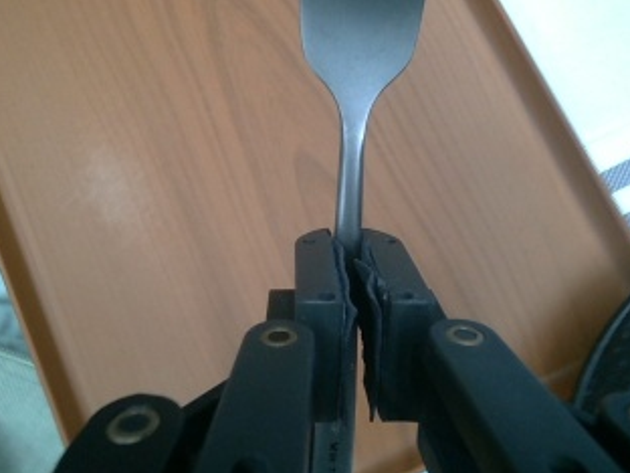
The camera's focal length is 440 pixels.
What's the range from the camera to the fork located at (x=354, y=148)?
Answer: Looks like 9.7 centimeters.
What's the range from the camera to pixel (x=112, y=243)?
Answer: Looks like 21.1 centimeters.
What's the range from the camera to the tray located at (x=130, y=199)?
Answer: Looks like 21.3 centimeters.
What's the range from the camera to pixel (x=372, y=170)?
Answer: Looks like 21.4 centimeters.
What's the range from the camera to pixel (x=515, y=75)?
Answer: Looks like 21.5 centimeters.
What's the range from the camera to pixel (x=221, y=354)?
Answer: Looks like 20.4 centimeters.
